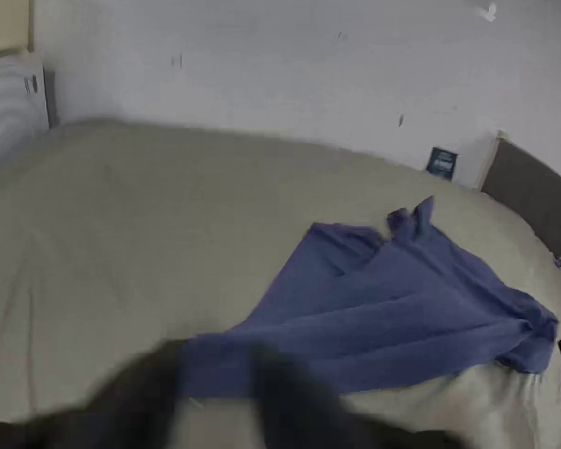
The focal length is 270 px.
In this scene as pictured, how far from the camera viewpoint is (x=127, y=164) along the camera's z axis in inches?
21.52

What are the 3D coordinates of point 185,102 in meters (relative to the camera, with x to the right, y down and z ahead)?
(-0.369, -0.512, 0.972)

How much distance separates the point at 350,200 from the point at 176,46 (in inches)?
34.76

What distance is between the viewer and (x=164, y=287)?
0.294m

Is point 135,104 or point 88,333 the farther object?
point 135,104

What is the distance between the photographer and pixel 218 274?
33.4 cm

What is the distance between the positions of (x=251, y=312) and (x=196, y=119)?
951mm

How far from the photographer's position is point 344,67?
3.129 ft

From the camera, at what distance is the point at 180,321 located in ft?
0.865

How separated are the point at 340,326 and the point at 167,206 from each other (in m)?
0.342

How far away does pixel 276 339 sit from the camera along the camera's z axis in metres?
0.231

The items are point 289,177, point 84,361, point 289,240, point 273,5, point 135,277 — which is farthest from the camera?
point 273,5

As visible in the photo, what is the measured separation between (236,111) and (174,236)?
80.3 cm

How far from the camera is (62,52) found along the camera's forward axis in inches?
29.20

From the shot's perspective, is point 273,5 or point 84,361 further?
point 273,5

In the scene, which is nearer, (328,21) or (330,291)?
(330,291)

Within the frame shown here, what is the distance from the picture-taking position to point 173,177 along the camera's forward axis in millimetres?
528

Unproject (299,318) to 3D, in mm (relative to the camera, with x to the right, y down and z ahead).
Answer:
(23, 102, 282)

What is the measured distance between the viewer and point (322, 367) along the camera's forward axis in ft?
0.820

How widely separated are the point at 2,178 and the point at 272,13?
1054 mm

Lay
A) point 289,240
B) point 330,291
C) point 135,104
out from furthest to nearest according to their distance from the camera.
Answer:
point 135,104 → point 289,240 → point 330,291

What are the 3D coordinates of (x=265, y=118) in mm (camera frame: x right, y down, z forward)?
(-48, -436, 1040)

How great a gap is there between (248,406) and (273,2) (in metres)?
1.170
